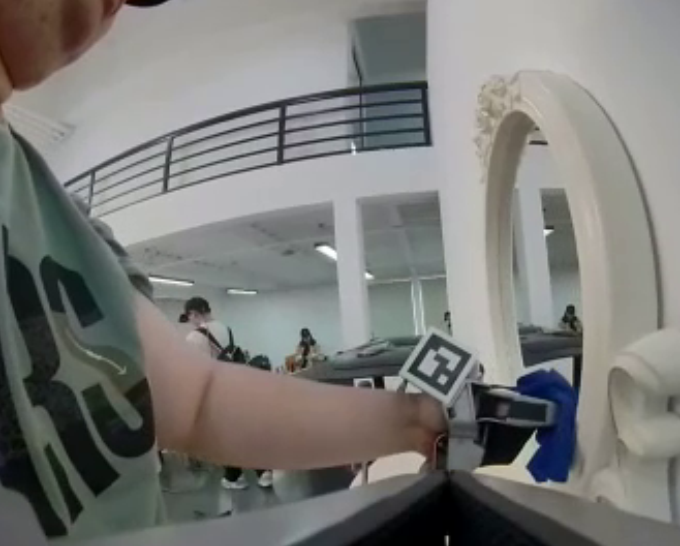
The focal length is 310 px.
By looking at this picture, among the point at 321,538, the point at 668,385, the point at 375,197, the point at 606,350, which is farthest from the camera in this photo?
the point at 375,197

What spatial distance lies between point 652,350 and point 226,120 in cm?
424.2

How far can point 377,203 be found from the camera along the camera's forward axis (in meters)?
3.084

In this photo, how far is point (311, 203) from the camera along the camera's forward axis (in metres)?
3.079

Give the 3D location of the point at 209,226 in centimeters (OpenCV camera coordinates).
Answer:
(-139.3, -50.1, 347.4)

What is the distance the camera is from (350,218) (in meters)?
2.945

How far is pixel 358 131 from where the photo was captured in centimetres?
323.4

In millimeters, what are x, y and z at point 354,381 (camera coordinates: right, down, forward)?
(41, 399, 1133)

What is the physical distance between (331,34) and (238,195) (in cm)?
223.6

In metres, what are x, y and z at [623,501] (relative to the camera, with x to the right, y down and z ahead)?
(0.197, 0.170, 0.129)

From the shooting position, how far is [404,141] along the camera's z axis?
3100 mm

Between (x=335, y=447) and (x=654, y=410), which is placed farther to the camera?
(x=335, y=447)

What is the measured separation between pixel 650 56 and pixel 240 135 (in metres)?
3.939

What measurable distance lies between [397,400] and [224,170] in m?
3.720

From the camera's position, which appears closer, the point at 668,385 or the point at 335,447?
the point at 668,385

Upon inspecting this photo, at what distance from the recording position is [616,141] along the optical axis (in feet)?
0.573

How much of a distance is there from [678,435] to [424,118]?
342.6 centimetres

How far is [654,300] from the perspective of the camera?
0.471 ft

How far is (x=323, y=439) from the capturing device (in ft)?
1.125

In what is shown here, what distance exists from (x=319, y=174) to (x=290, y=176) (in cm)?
30.0

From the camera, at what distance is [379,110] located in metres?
3.209

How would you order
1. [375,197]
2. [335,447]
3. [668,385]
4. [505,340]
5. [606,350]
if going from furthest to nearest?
1. [375,197]
2. [505,340]
3. [335,447]
4. [606,350]
5. [668,385]

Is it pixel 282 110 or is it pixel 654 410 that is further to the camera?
pixel 282 110
